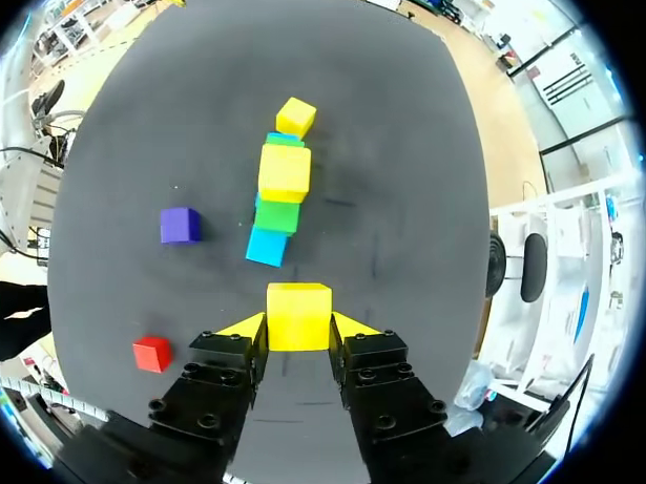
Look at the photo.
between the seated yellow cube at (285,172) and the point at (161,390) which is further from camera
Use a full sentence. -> As for the seated yellow cube at (285,172) and the point at (161,390), the farther away is the point at (161,390).
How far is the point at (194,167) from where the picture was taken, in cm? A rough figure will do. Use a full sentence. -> The point at (194,167) lies at roughly 20 cm from the camera.
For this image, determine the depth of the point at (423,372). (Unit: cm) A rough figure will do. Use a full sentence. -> Measured from the camera, the point at (423,372) is 24 cm away.
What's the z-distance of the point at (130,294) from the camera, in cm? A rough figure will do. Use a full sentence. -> The range from the camera to the point at (130,294) is 17 cm.
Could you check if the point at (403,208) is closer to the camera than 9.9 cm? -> No
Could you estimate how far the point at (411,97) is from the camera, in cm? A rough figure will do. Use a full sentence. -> Along the camera's viewing axis, the point at (411,97) is 27 cm out.
